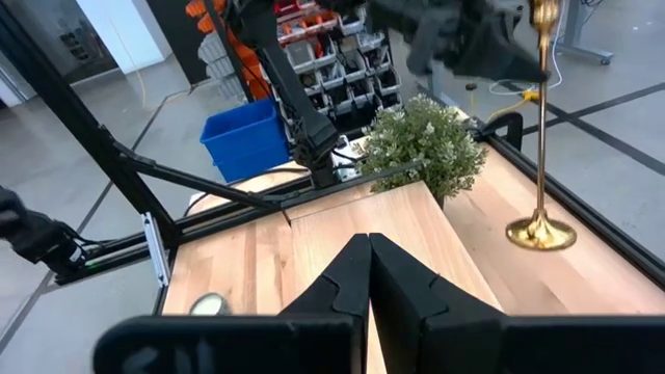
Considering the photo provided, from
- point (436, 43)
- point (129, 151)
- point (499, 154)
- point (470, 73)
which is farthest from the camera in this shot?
point (499, 154)

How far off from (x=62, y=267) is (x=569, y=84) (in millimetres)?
2954

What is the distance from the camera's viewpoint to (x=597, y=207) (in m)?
1.53

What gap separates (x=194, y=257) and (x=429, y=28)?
0.63 m

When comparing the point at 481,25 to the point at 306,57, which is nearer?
the point at 481,25

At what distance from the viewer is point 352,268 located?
3.04 inches

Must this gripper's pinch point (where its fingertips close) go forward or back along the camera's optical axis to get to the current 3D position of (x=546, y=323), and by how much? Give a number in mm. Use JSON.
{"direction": "back", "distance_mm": 74}

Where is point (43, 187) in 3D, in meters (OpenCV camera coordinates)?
(-2.938, -0.018, 3.358)

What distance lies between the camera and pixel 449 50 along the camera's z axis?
1.034 feet

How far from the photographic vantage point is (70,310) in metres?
1.93

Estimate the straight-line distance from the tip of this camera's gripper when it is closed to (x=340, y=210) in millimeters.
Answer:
364

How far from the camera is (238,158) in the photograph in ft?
7.63

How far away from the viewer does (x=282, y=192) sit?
0.77m

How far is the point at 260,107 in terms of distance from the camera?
2474 mm

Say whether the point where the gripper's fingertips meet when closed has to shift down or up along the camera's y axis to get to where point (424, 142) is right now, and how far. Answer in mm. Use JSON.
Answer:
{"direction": "up", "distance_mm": 85}

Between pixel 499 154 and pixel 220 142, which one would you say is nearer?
pixel 499 154

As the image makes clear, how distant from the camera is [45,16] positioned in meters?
4.70

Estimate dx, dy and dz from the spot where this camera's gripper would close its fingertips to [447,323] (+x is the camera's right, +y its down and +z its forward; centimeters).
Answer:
(0.8, 0.3, -5.5)

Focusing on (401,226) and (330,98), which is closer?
(401,226)

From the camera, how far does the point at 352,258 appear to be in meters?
0.08

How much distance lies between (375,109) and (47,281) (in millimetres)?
2496

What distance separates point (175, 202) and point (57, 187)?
5.563 ft

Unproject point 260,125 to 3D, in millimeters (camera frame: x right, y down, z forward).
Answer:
(-489, -425, 2230)

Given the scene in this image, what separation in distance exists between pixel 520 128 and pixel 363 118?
5.548ft

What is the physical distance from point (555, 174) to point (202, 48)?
2.46 metres

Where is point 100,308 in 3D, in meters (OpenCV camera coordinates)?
(-1.324, 0.672, 1.884)

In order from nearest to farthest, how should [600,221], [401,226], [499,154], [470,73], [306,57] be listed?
1. [470,73]
2. [401,226]
3. [600,221]
4. [499,154]
5. [306,57]
